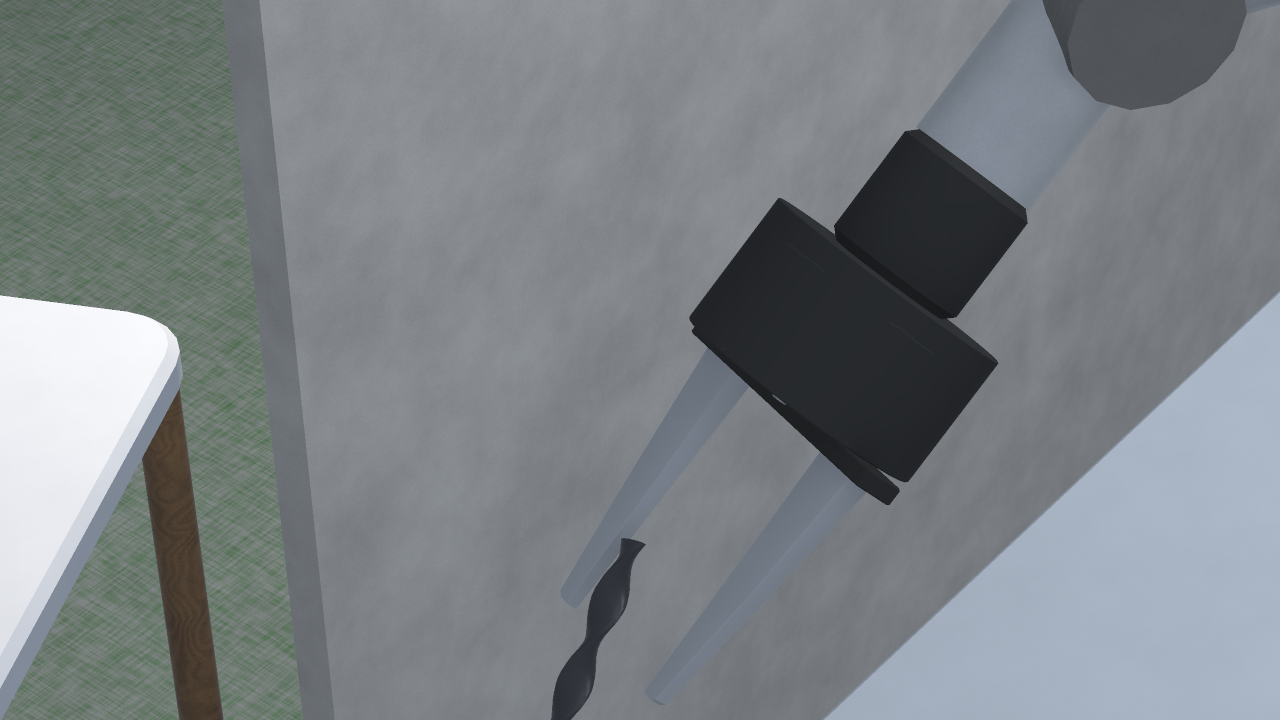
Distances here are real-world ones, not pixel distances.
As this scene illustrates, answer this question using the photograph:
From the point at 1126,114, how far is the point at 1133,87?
91.6 cm

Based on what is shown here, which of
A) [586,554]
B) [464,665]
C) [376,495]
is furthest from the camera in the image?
[464,665]

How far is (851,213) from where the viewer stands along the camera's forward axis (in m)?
1.00

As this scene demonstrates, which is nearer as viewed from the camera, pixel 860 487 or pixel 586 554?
pixel 860 487

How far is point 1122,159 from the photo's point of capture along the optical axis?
191.2 cm

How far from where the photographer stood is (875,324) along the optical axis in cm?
97.2

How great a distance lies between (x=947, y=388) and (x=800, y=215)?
2.59 inches

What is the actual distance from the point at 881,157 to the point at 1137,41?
0.71m

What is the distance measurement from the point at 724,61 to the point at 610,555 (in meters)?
0.53

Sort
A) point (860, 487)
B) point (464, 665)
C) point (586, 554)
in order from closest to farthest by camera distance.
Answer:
point (860, 487), point (586, 554), point (464, 665)

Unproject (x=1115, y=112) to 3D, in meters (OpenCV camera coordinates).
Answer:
(0.260, -0.136, 1.881)

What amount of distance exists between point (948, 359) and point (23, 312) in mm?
1152

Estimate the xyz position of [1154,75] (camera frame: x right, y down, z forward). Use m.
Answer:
(0.148, -0.082, 0.988)

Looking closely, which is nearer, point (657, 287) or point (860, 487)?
point (860, 487)

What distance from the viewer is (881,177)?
99.8cm

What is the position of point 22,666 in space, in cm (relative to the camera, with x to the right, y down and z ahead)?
(-32.7, 16.2, 182.1)

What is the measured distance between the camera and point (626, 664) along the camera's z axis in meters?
1.68

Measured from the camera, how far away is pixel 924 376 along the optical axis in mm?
979

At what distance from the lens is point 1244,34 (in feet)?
6.49

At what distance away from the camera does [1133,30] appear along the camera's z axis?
3.201 ft

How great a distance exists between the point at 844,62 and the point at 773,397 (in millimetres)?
633

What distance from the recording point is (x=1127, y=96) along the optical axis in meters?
0.99
